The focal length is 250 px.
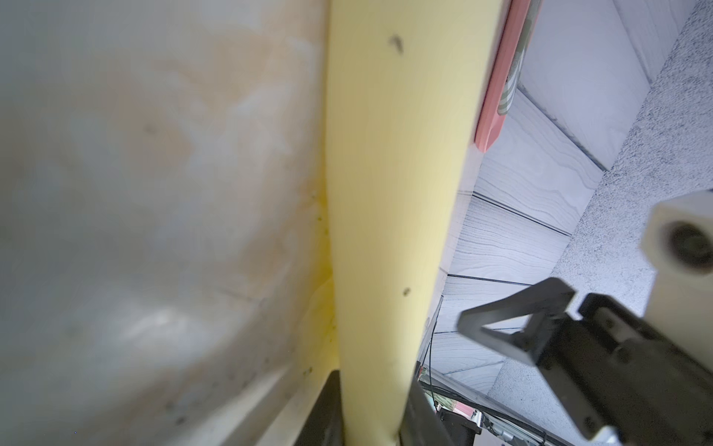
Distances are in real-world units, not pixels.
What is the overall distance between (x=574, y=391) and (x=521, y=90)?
48.1 centimetres

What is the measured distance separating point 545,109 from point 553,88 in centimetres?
3.2

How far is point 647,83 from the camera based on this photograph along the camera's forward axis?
386mm

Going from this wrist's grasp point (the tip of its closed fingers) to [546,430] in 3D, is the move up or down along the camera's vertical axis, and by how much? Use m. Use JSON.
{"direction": "down", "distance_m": 0.471}

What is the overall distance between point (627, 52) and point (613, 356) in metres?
0.488

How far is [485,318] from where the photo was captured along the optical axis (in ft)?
0.550

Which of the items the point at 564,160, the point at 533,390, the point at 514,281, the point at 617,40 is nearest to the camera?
the point at 617,40

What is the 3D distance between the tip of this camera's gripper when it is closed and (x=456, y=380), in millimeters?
864

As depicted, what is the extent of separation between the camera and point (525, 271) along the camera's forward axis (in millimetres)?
583

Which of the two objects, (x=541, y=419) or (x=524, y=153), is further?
(x=541, y=419)

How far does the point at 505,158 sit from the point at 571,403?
0.465 metres

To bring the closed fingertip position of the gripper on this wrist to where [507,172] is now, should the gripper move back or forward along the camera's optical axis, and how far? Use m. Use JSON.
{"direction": "forward", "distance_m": 0.426}

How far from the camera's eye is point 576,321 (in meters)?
0.155

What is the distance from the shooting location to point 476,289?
659 millimetres

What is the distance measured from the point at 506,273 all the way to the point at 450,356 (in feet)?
1.087

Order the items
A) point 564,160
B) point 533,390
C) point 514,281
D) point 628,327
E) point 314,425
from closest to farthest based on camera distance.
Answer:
point 314,425 → point 628,327 → point 564,160 → point 514,281 → point 533,390

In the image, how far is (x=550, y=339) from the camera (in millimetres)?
163

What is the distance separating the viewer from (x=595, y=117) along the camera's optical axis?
0.429 meters

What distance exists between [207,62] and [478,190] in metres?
0.599

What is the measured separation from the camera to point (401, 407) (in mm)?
67

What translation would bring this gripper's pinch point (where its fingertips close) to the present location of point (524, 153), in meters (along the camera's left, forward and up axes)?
(-0.317, 0.401, 0.202)

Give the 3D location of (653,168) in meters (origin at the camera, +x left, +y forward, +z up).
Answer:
(-0.487, 0.420, 0.106)

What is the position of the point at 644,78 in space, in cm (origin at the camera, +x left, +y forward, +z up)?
(-43.4, 38.6, 22.8)

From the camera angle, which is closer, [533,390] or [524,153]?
[524,153]

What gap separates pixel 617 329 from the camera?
142 mm

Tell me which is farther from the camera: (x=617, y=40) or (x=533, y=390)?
(x=533, y=390)

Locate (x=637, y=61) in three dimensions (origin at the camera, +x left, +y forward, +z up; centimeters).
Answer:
(-41.8, 38.2, 25.1)
